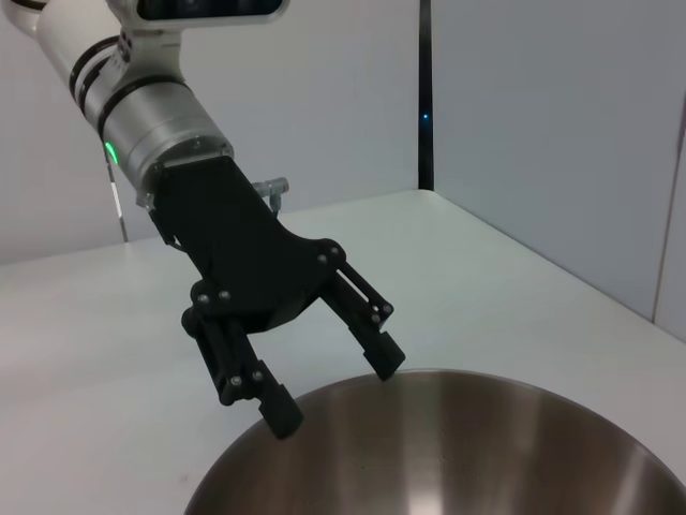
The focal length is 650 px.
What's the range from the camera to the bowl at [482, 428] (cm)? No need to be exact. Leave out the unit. 38
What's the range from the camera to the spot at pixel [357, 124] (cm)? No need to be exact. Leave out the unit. 86
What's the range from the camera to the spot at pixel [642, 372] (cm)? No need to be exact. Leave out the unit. 52
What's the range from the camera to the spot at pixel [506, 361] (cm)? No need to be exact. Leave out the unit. 54
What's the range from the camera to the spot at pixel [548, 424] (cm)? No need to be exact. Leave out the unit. 36
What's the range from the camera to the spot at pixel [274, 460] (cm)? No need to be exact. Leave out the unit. 35
